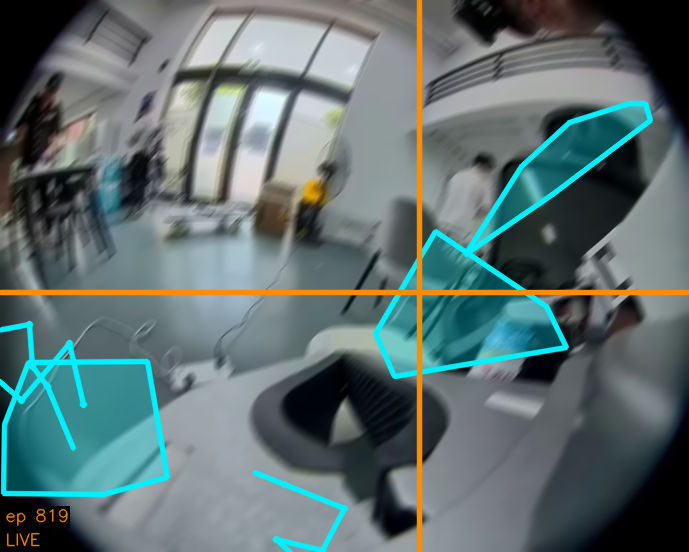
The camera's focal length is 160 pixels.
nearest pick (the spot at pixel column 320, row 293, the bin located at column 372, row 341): the bin located at column 372, row 341
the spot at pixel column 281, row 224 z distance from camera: 2.22 m
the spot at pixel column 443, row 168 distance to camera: 2.93 m
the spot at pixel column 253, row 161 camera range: 2.38 m
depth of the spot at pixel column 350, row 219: 2.87 m
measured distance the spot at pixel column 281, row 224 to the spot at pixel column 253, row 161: 1.51 m
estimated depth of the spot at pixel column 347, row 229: 2.95 m
